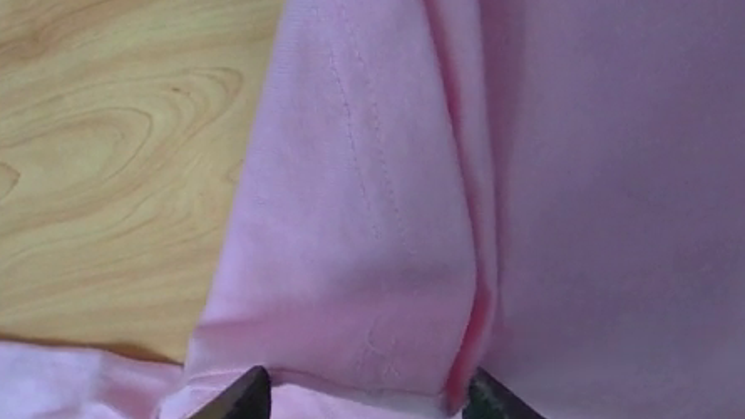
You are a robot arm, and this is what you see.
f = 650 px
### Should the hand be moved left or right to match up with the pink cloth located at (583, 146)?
right

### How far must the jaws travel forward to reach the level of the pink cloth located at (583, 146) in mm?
16 millimetres

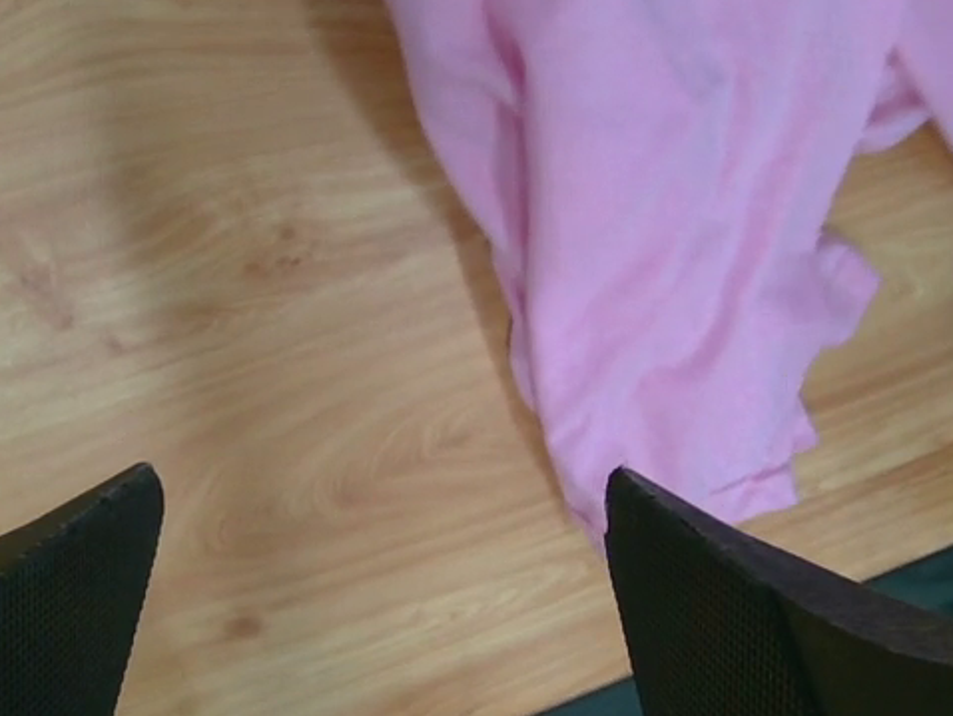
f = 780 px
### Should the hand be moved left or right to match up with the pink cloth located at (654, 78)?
right

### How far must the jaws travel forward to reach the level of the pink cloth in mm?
155 millimetres

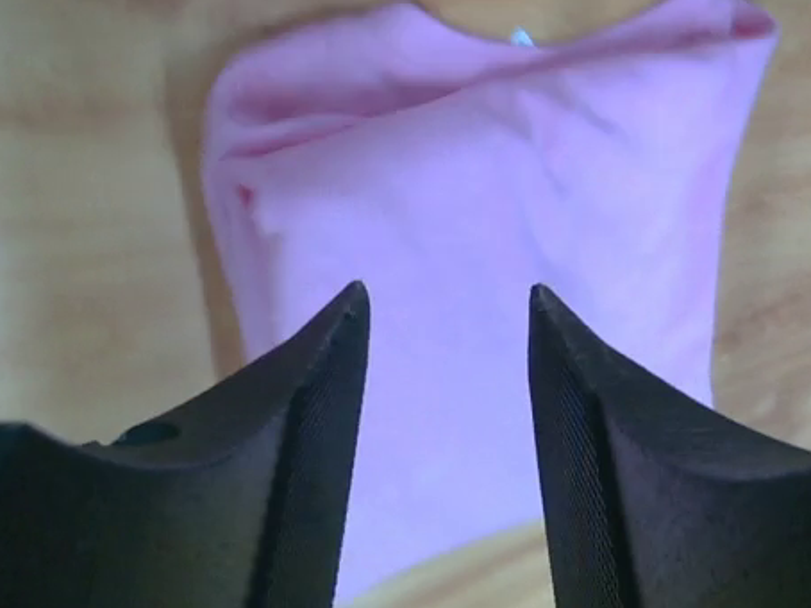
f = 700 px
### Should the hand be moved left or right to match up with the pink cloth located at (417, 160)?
left

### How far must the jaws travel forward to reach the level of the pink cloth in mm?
102 millimetres

